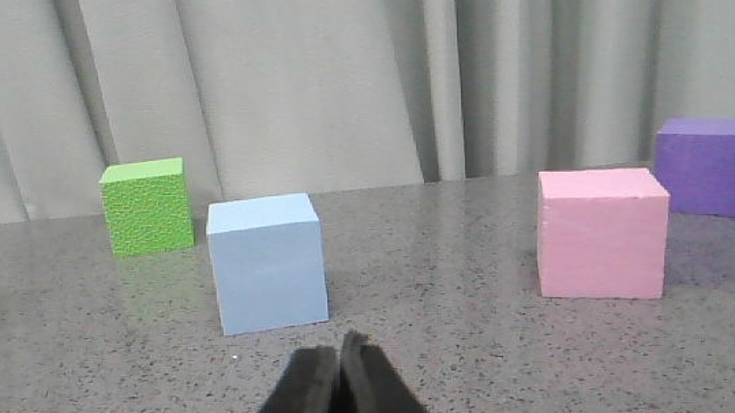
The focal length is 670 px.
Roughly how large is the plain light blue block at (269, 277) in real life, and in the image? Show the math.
Actual size ≈ 7.7 cm
Opposite edges: (259, 199), (277, 328)
Apparent size = √((277 − 259)² + (328 − 199)²) = 130 px
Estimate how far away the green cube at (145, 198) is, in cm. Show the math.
Actual size ≈ 7.2 cm
Opposite edges: (141, 163), (152, 251)
Apparent size = √((152 − 141)² + (251 − 163)²) = 89 px
Distance from the camera = focal length × actual size ÷ apparent size = 670 × 7.2 ÷ 89 = 54.2 cm
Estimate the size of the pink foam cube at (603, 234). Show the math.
Actual size ≈ 7.6 cm
Opposite edges: (603, 169), (603, 296)
Apparent size = 296 − 169 = 127 px
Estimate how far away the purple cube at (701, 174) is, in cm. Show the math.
Actual size ≈ 7.2 cm
Opposite edges: (699, 212), (706, 118)
Apparent size = √((706 − 699)² + (212 − 118)²) = 94 px
Distance from the camera = focal length × actual size ÷ apparent size = 670 × 7.2 ÷ 94 = 51.3 cm
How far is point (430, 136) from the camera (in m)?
0.65
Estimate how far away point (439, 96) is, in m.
0.62
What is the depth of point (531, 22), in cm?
61.7
